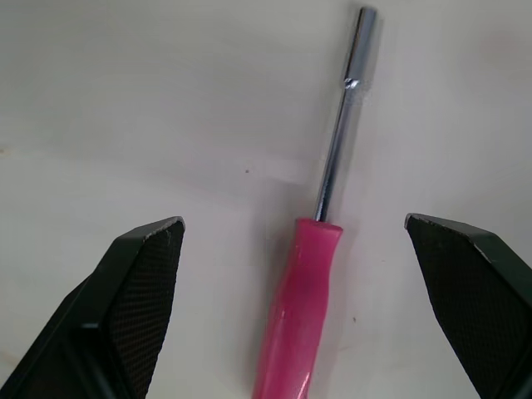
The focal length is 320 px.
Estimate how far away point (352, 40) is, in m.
0.125
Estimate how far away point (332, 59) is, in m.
0.125
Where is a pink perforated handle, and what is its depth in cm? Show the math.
Position in the image: (298, 309)
Opposite edges: (271, 306), (324, 318)
Size in the image = √((324 - 271)² + (318 - 306)²) = 54 px
True size ≈ 2.0 cm
Depth = focal length × true size / size in the image = 320 × 2.0 / 54 = 11.9 cm
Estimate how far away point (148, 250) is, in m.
0.075
